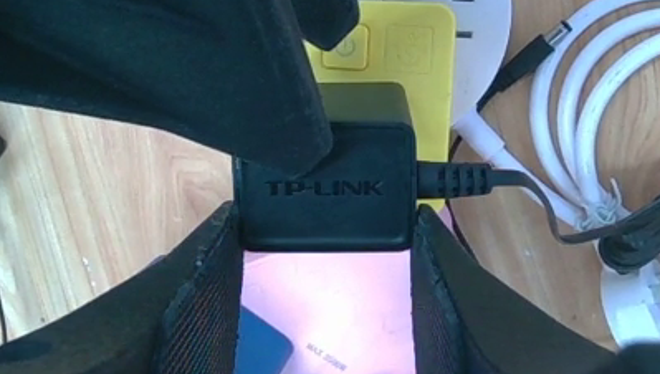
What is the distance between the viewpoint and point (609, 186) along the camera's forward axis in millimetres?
272

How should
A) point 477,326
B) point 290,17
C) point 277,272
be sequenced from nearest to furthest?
point 477,326 < point 290,17 < point 277,272

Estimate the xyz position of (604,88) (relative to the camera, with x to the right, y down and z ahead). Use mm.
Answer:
(100, -36, 253)

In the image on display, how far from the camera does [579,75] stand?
0.260m

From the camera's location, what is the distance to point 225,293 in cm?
12.0

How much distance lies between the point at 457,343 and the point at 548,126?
0.204m

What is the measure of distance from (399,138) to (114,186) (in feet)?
0.652

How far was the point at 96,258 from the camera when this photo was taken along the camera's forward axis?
30.9 cm

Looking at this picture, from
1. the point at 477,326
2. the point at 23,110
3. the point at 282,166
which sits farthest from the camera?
the point at 23,110

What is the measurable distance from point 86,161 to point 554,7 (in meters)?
0.201

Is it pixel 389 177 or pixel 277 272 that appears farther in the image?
pixel 277 272

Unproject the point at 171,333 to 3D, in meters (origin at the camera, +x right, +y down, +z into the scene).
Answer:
(-0.019, 0.017, 0.088)

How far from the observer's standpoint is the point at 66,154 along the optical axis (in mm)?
304

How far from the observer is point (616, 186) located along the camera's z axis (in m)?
0.258

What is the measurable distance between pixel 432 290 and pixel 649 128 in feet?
0.667

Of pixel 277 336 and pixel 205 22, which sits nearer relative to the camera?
pixel 205 22

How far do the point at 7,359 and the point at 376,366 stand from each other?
0.196m

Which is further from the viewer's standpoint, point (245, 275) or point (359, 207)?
point (245, 275)

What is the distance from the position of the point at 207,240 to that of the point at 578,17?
19.5cm

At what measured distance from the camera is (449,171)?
13.8 centimetres

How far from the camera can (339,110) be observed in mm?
144

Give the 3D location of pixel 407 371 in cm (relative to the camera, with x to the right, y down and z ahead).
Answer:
(2.7, 6.3, 25.2)

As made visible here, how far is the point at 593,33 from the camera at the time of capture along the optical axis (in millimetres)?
263
